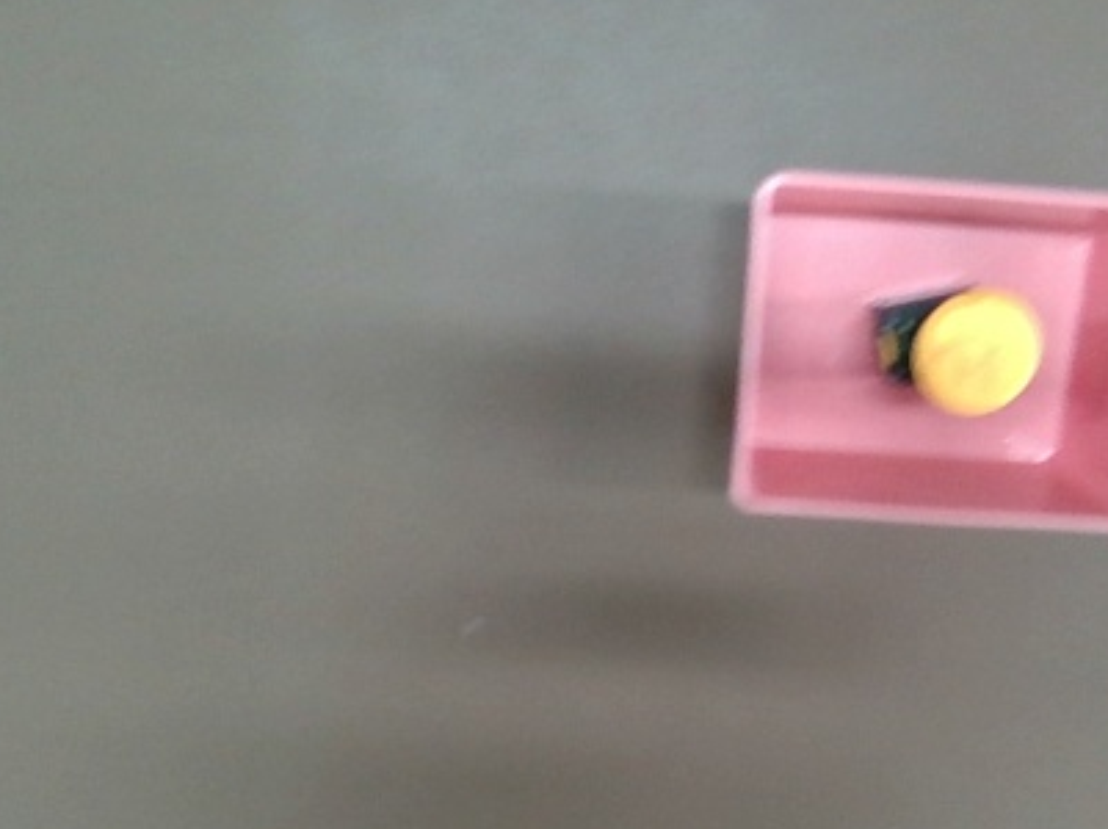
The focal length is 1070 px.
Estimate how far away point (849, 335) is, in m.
0.415
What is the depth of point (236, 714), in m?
0.452
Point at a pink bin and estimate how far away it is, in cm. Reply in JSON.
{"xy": [838, 443], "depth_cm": 42.8}
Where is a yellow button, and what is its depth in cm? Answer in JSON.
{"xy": [973, 355], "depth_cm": 33.8}
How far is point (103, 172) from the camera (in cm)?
39.2
